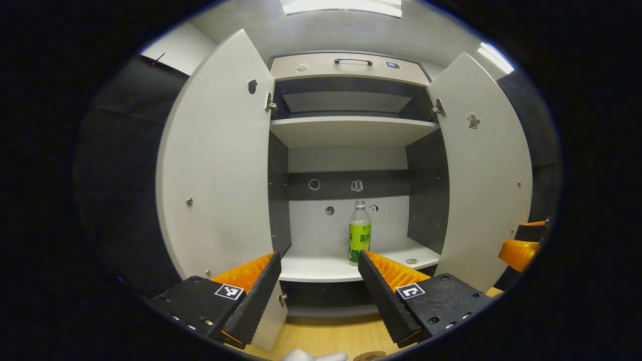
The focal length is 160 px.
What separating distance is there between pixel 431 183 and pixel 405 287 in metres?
0.451

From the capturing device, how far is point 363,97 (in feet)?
1.489

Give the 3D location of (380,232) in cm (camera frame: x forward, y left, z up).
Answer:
(56.2, -23.5, -22.0)

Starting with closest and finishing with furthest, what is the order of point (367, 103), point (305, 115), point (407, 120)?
point (407, 120)
point (367, 103)
point (305, 115)

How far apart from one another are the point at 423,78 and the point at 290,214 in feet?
2.327

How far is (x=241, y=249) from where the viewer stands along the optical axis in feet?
0.668

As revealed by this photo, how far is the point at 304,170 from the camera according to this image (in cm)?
57.5

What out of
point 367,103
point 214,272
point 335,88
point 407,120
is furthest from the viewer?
point 367,103

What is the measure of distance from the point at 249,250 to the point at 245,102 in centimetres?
28.6

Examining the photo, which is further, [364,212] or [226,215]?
[364,212]

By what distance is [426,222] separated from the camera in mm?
428

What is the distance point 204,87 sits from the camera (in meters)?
0.118

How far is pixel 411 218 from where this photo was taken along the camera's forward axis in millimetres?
543

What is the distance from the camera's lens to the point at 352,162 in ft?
1.883

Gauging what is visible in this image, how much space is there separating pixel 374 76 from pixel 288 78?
0.782ft

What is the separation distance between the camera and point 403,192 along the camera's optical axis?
22.36 inches

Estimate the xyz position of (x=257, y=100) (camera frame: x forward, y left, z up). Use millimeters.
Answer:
(265, 127, 187)

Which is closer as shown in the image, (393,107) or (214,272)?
(214,272)

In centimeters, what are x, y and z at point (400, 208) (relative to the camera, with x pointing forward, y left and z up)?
(56.6, -31.7, -11.6)

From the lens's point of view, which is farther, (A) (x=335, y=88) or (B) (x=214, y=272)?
(A) (x=335, y=88)

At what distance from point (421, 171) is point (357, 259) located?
381 mm

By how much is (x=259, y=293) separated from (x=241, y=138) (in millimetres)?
237

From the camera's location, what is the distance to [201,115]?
0.129 m
